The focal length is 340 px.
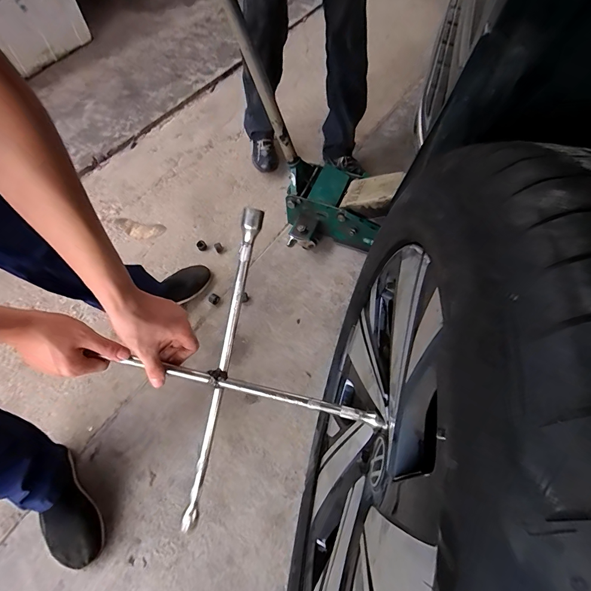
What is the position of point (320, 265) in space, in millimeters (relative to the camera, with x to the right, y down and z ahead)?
(78, -93, 1053)

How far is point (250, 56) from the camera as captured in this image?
29.70 inches

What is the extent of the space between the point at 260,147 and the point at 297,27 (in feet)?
3.042

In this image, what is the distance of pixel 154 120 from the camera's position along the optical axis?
1419 mm

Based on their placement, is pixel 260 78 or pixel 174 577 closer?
pixel 174 577

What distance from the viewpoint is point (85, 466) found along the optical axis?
0.790m

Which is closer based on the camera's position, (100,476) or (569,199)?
(569,199)

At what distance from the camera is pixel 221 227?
1127mm

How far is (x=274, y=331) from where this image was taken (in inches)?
37.45

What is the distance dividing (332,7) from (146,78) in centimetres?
108.5

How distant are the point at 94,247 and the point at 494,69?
0.515m

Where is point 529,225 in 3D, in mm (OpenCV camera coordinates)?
(112, -33, 160)

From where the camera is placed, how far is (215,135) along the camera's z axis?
4.411ft

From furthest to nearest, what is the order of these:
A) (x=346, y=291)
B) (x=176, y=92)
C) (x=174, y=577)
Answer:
(x=176, y=92) > (x=346, y=291) > (x=174, y=577)

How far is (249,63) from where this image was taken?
77.1 centimetres

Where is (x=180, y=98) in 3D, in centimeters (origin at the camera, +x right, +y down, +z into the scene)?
(-50.0, -86.1, 146.3)

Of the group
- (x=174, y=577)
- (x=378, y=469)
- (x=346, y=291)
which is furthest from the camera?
(x=346, y=291)

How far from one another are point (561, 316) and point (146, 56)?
81.65 inches

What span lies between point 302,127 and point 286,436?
1183 millimetres

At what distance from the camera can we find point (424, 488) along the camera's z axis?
248mm

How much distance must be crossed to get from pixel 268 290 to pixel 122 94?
3.868 feet

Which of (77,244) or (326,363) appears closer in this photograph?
(77,244)

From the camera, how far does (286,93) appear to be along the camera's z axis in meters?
1.488
